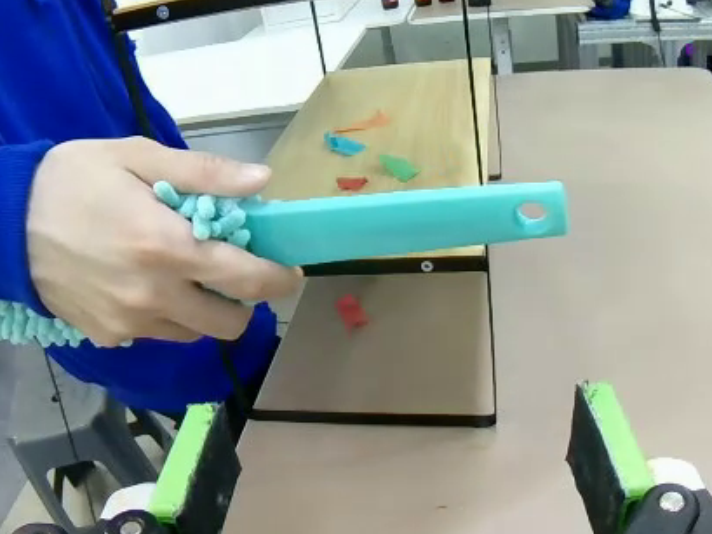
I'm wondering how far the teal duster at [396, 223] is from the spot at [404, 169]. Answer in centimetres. Looks like 24.6 cm.
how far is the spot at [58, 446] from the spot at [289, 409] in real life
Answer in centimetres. Around 96.5 cm, point to point.
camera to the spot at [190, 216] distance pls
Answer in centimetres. Maybe 25.1 cm.
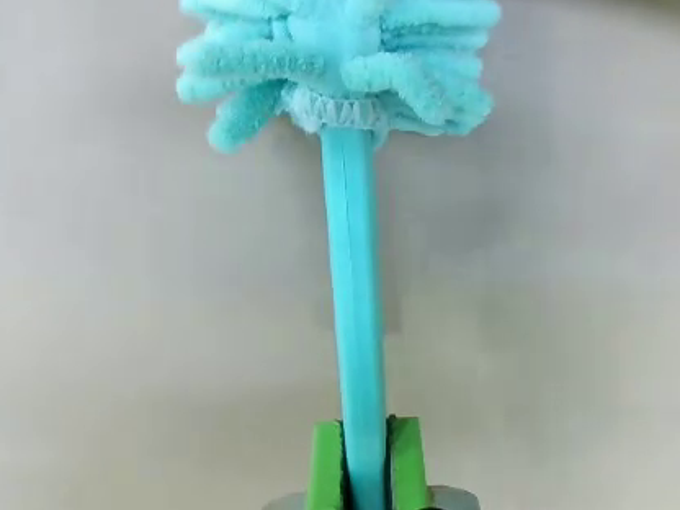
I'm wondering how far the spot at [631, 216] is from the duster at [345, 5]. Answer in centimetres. Looks like 12.2 cm.
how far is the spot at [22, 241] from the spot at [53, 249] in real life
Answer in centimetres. Around 1.5 cm, point to point.
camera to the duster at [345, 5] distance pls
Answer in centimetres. Maybe 11.5 cm.
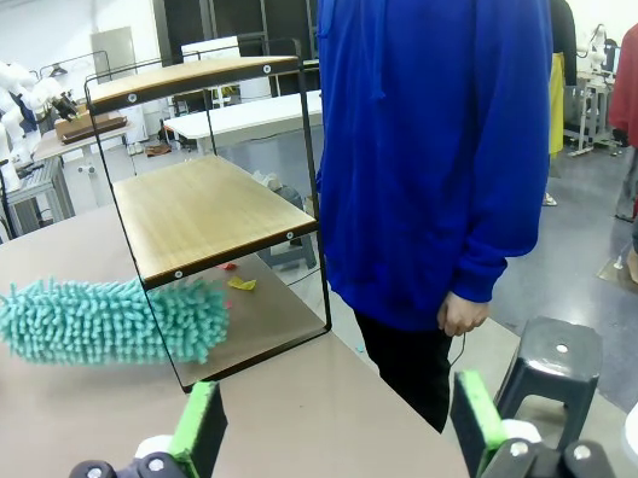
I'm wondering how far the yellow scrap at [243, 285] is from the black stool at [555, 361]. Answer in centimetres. Looks like 86.0 cm.
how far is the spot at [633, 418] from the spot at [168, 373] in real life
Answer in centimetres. Around 56.3 cm, point to point.
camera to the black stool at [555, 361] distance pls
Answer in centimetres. Maybe 101.6 cm.
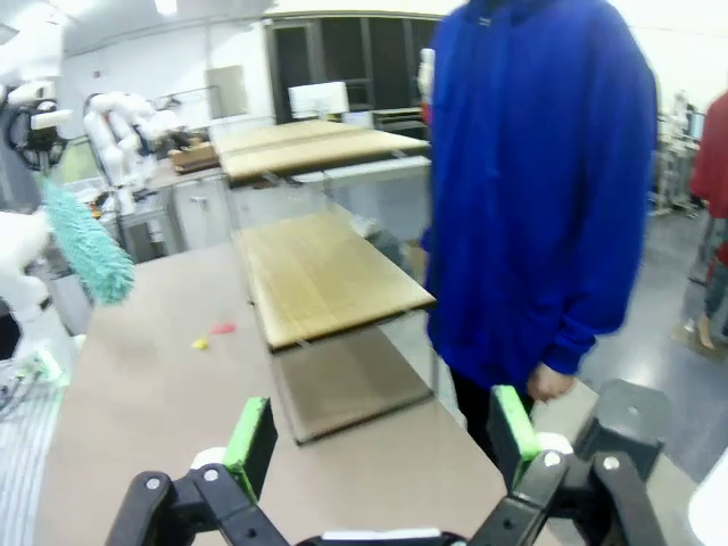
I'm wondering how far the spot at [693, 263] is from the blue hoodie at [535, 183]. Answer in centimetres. Looks like 299.0 cm.
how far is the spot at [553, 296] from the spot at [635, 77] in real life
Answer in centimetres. Around 35.4 cm, point to point.
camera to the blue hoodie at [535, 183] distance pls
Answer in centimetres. Maybe 53.5 cm.
